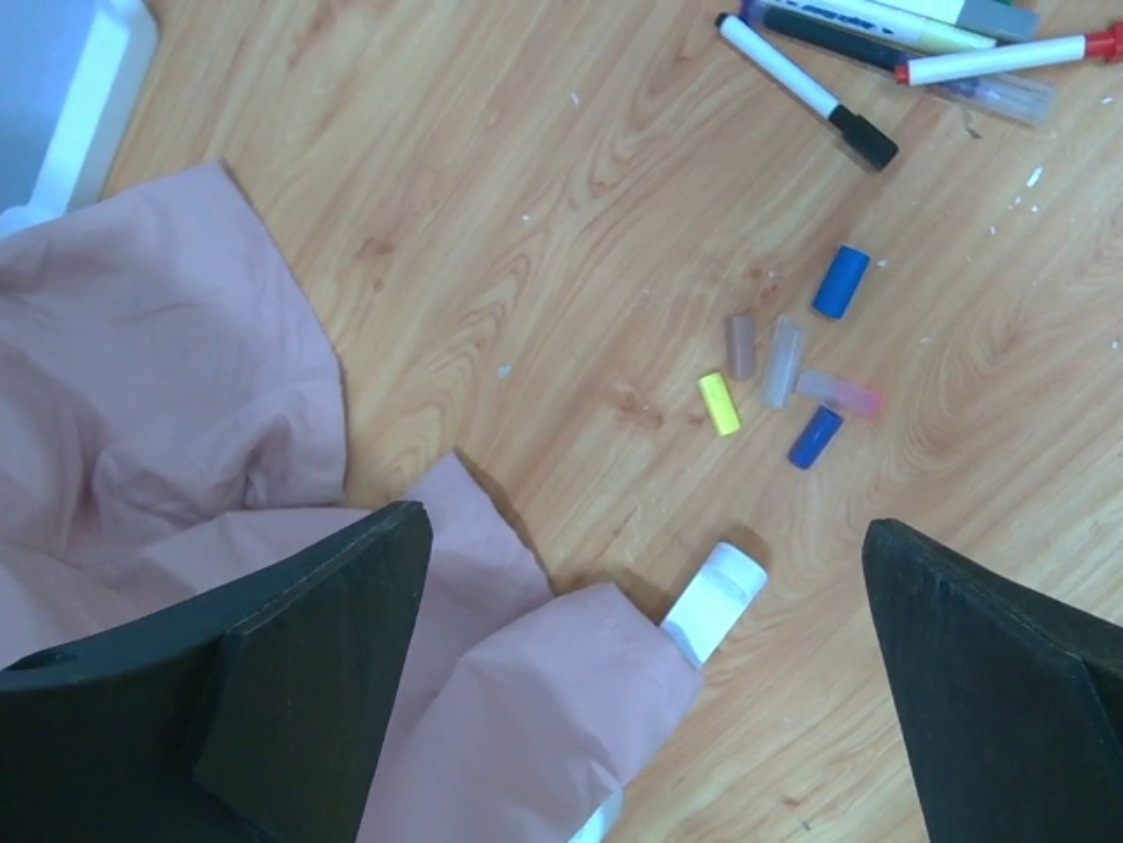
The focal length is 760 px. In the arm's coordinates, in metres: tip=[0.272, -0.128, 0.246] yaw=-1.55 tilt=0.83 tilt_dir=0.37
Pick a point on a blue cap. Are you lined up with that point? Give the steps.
Blue cap: at (825, 422)
Spot straight below the gripper: (814, 422)
Gap right in the image ≈ 0.005 m
Gap up in the image ≈ 0.001 m
Image right, in the arm's axes = (cos(yaw), sin(yaw)) = (cos(-1.55), sin(-1.55)) = (0.021, -1.000)
Image up, in the arm's axes = (-sin(yaw), cos(yaw)) = (1.000, 0.021)
Move = gap right · image right + gap up · image up = 0.005 · (0.021, -1.000) + 0.001 · (1.000, 0.021) = (0.001, -0.005) m
New position = tip + move = (0.272, -0.128) + (0.001, -0.005) = (0.273, -0.133) m
Length of the move = √(0.001² + (-0.005)²) = 0.005 m
Lined up (within 0.02 m)? 0.005 < 0.02, so yes
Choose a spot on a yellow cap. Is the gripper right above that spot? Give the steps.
Yellow cap: at (711, 385)
Spot straight below the gripper: (814, 422)
Gap right in the image ≈ -0.050 m
Gap up in the image ≈ 0.017 m
Image right, in the arm's axes = (cos(yaw), sin(yaw)) = (cos(-1.55), sin(-1.55)) = (0.021, -1.000)
Image up, in the arm's axes = (-sin(yaw), cos(yaw)) = (1.000, 0.021)
Move = gap right · image right + gap up · image up = -0.050 · (0.021, -1.000) + 0.017 · (1.000, 0.021) = (0.016, 0.050) m
New position = tip + move = (0.272, -0.128) + (0.016, 0.050) = (0.288, -0.078) m
Length of the move = √(0.016² + 0.050²) = 0.052 m
Lined up (within 0.02 m)? 0.052 ≥ 0.02, so no
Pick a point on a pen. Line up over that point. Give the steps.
Pen: at (865, 139)
Spot straight below the gripper: (814, 422)
Gap right in the image ≈ 0.020 m
Gap up in the image ≈ 0.127 m
Image right, in the arm's axes = (cos(yaw), sin(yaw)) = (cos(-1.55), sin(-1.55)) = (0.021, -1.000)
Image up, in the arm's axes = (-sin(yaw), cos(yaw)) = (1.000, 0.021)
Move = gap right · image right + gap up · image up = 0.020 · (0.021, -1.000) + 0.127 · (1.000, 0.021) = (0.127, -0.017) m
New position = tip + move = (0.272, -0.128) + (0.127, -0.017) = (0.399, -0.145) m
Length of the move = √(0.127² + (-0.017)²) = 0.128 m
Lined up already (within 0.02 m)? 0.128 ≥ 0.02, so no
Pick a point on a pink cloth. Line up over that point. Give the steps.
Pink cloth: at (118, 455)
Spot straight below the gripper: (814, 422)
Gap right in the image ≈ -0.400 m
Gap up in the image ≈ -0.033 m
Image right, in the arm's axes = (cos(yaw), sin(yaw)) = (cos(-1.55), sin(-1.55)) = (0.021, -1.000)
Image up, in the arm's axes = (-sin(yaw), cos(yaw)) = (1.000, 0.021)
Move = gap right · image right + gap up · image up = -0.400 · (0.021, -1.000) + (-0.033) · (1.000, 0.021) = (-0.041, 0.399) m
New position = tip + move = (0.272, -0.128) + (-0.041, 0.399) = (0.231, 0.271) m
Length of the move = √((-0.041)² + 0.399²) = 0.401 m
Lined up already (within 0.02 m)? 0.401 ≥ 0.02, so no
